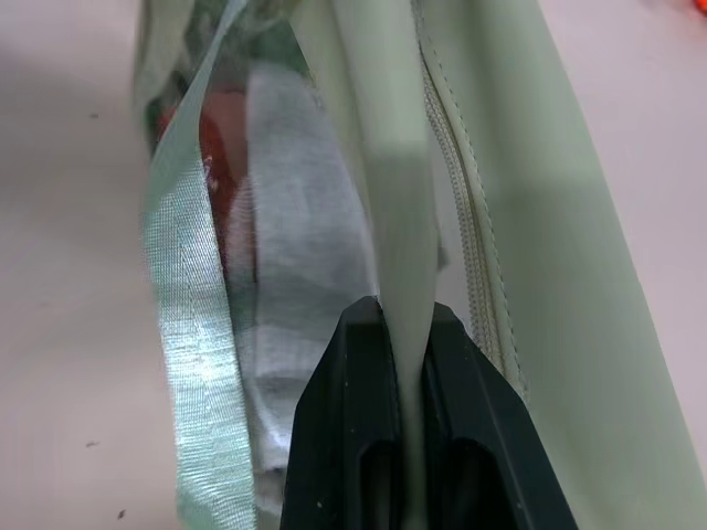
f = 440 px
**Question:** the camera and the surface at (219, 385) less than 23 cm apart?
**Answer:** Yes

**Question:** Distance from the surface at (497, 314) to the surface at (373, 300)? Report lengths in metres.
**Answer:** 0.033 m

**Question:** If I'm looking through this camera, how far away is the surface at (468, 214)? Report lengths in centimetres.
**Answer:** 10.1 cm

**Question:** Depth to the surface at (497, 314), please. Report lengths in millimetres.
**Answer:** 95 mm

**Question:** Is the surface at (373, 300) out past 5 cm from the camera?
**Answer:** Yes

